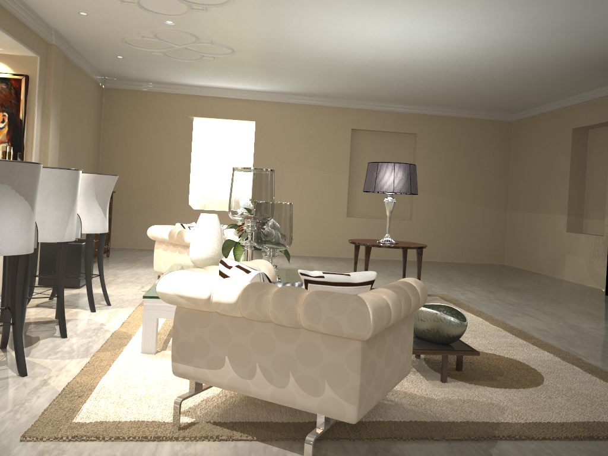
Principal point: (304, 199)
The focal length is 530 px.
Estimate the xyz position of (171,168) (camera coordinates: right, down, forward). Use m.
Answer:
(-1.91, -0.45, 7.58)

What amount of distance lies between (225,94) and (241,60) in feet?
5.66

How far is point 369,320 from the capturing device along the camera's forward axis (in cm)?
154

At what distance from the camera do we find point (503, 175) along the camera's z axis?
822 centimetres

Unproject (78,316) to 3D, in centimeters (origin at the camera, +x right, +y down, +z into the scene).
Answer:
(-146, 76, 340)

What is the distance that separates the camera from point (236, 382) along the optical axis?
5.96 feet

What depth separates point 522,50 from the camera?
499 cm

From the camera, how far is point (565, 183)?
6835 mm

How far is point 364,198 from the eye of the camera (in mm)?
8094

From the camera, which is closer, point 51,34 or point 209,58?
point 51,34

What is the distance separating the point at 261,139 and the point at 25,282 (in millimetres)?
5144

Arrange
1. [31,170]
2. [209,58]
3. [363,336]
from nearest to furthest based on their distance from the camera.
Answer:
[363,336]
[31,170]
[209,58]

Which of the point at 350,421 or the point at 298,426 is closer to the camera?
the point at 350,421

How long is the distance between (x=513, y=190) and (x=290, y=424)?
707cm

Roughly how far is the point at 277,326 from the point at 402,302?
442 mm

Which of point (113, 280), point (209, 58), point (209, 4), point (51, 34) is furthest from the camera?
point (209, 58)

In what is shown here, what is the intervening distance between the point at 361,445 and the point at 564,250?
588cm

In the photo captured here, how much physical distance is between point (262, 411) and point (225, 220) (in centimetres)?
576

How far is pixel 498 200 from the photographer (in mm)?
8222

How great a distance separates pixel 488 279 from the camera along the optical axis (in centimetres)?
631

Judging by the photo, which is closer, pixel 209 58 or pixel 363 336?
pixel 363 336

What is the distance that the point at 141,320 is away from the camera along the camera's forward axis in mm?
3345

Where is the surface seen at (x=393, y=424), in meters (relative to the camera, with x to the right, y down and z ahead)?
(0.34, 0.84, 1.98)
